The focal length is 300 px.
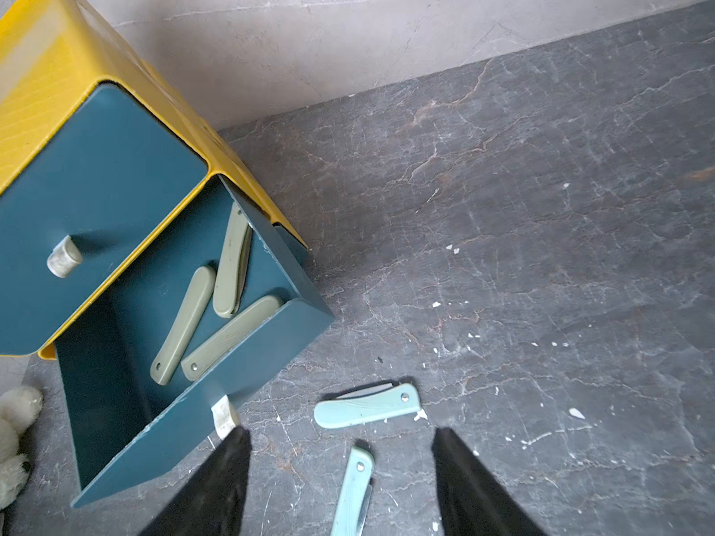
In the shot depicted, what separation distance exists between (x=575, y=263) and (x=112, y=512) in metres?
0.52

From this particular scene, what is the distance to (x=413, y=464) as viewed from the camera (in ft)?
0.81

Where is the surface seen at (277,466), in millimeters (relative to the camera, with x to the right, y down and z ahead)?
(-76, 175, 279)

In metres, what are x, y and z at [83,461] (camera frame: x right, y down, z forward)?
(-0.179, 0.118, 0.188)

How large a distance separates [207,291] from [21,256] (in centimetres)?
11.3

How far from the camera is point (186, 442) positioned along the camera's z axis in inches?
8.14

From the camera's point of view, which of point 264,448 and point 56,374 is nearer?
point 264,448

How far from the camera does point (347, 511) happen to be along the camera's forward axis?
24.8 cm

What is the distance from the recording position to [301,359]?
11.92 inches

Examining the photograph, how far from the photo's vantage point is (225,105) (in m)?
0.43

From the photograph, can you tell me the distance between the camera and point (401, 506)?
0.24m

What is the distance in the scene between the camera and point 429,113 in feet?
1.13

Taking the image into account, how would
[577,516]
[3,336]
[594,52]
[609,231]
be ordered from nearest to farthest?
1. [3,336]
2. [577,516]
3. [609,231]
4. [594,52]

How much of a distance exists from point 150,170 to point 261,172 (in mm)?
233

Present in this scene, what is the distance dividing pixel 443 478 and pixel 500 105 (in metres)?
0.34

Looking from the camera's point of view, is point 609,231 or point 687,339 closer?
point 687,339

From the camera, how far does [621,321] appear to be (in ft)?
0.77

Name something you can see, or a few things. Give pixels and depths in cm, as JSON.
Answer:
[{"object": "open drawer", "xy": [141, 464], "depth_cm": 18.7}]
